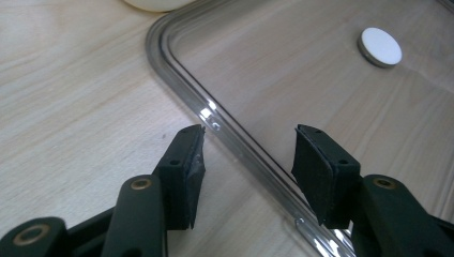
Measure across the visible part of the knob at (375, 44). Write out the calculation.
Physical span ~ 3.6 cm
Endpoints: (362, 31), (396, 64)
Span in pixels = sqrt((396 - 362)**2 + (64 - 31)**2) = 47 px
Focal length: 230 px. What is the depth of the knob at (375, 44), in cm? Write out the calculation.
Depth = focal length * physical span / span in pixels = 230 * 3.6 / 47 = 17.6 cm
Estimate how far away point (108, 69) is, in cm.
11.9
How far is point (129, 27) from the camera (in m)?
0.132
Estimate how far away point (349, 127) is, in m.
0.145
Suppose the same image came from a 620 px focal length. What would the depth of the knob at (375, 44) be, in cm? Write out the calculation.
Depth = focal length * physical span / span in pixels = 620 * 3.6 / 47 = 47.5 cm
